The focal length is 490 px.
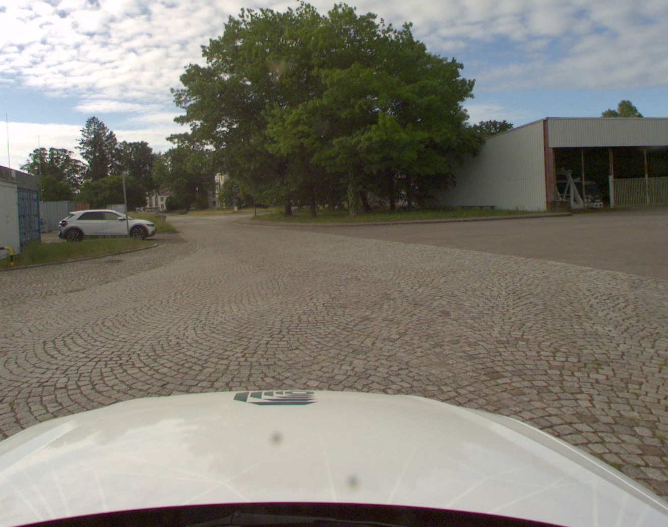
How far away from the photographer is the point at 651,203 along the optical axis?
34.0m

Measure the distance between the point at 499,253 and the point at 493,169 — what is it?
24.5 metres

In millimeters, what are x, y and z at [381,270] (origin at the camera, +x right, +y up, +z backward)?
(888, -121, -10161)

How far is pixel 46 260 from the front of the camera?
14.2 m

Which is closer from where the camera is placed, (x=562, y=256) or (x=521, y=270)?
(x=521, y=270)

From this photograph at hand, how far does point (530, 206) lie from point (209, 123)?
71.9ft

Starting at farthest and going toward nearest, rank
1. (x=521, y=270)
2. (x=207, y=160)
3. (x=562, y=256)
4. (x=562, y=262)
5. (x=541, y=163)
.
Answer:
(x=207, y=160), (x=541, y=163), (x=562, y=256), (x=562, y=262), (x=521, y=270)

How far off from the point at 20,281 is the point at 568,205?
92.1 ft

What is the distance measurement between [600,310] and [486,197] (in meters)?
30.7

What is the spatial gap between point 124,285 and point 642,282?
9.22m

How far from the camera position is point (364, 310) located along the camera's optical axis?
686cm

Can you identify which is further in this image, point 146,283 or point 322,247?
point 322,247

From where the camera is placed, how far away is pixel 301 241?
61.2 ft

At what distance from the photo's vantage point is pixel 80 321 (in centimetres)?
652

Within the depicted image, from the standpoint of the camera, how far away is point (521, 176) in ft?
108

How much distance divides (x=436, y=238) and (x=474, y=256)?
17.8 feet

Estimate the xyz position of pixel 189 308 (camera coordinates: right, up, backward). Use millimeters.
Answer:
(-2155, -651, -7090)

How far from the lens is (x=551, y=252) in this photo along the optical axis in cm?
1235

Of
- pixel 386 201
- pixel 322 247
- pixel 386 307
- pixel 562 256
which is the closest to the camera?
pixel 386 307

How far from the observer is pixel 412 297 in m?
7.63

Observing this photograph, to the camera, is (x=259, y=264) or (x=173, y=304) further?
(x=259, y=264)

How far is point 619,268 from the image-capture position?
9.89 metres

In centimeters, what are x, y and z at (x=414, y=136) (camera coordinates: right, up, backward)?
(431, 704, -2751)
